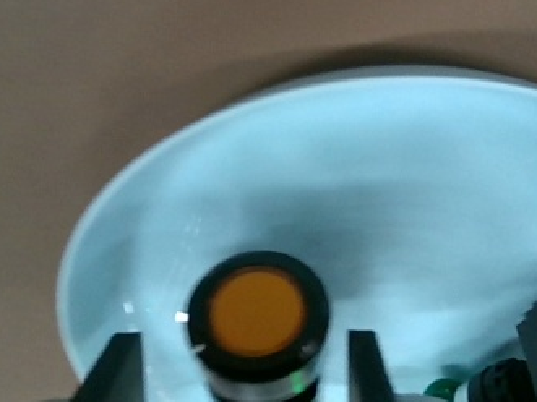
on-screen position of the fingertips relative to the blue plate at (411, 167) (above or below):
below
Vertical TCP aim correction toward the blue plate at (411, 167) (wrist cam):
up
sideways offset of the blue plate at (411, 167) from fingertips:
right by 4.1 cm
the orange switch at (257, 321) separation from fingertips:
2.3 cm
